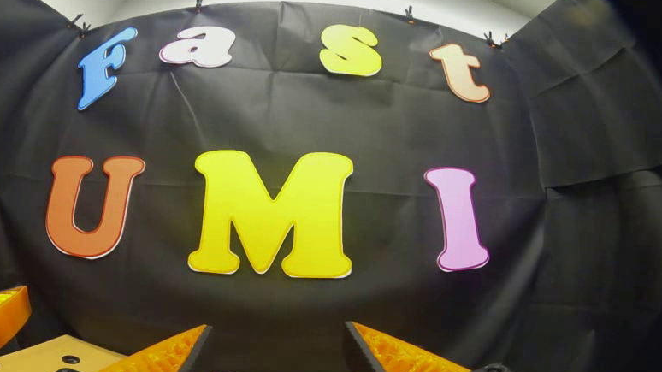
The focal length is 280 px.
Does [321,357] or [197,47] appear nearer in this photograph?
[321,357]

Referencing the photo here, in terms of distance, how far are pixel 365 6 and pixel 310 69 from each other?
0.499m

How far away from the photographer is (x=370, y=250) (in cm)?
59.9

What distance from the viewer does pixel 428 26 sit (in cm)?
88.1

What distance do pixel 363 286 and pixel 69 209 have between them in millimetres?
758

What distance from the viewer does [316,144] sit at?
0.655 metres

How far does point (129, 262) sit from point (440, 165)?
2.717 feet

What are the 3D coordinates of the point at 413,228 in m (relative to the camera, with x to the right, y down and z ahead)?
(0.202, 0.112, 0.637)

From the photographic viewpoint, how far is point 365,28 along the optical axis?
817mm

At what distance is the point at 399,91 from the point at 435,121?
0.143m

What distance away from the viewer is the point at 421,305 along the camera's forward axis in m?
0.603

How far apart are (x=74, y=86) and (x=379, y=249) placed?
40.81 inches

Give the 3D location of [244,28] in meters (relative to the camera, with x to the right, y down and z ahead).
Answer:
(-0.249, -0.593, 0.730)

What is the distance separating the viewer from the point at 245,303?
0.511 m

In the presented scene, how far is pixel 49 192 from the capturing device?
1.430 feet

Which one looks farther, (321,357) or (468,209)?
(468,209)

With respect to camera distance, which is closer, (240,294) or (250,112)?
(240,294)

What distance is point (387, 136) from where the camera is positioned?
0.710 meters

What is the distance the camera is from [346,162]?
65.0 centimetres

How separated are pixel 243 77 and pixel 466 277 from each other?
0.860m

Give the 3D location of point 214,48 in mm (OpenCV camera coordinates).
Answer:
(-324, -483, 679)
